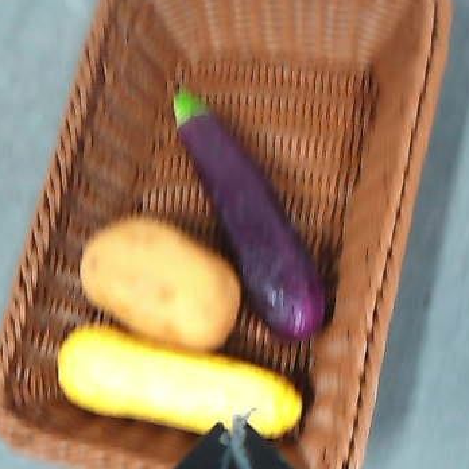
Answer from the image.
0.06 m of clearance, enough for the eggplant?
Yes
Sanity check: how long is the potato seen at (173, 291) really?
0.087 m
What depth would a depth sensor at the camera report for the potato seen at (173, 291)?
0.298 m
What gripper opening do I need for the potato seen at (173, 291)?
0.056 m
